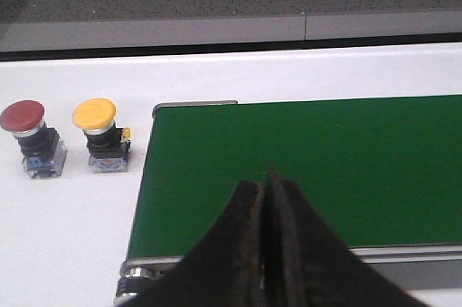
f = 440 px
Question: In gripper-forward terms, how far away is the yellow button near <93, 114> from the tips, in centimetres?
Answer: 27.9 centimetres

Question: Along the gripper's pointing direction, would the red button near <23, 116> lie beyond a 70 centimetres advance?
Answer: No

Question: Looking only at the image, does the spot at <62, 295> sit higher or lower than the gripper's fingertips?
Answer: Lower

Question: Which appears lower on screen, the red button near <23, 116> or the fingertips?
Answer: The fingertips

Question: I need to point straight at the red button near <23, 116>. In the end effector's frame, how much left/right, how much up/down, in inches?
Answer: Left by 8.3 inches; down by 2.9 inches

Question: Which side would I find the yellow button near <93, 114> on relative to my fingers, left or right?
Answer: Left

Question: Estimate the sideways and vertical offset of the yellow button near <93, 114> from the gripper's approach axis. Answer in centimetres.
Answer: Left by 14.9 centimetres; down by 7.3 centimetres

